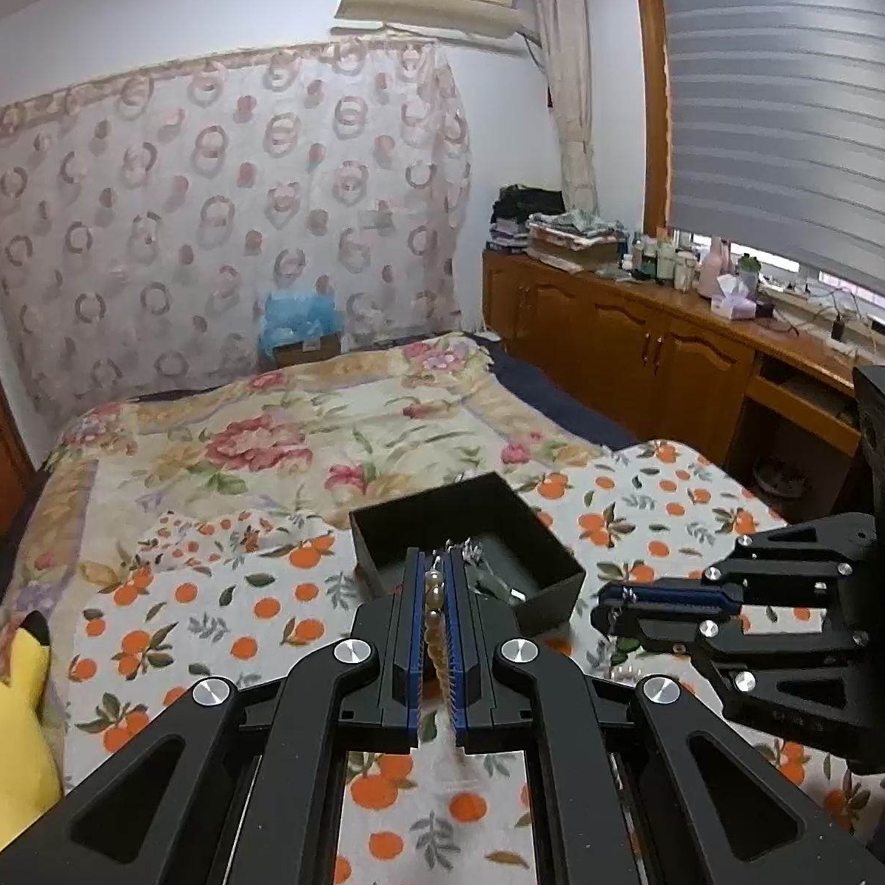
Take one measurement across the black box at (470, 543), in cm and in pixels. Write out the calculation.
Actual size: about 17.6 cm
Edge pixels: (351, 512), (584, 573)
Size in the image = sqrt((584 - 351)^2 + (573 - 512)^2) = 241 px
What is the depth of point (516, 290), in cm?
210.0
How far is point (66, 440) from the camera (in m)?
1.006
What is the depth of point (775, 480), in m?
1.327
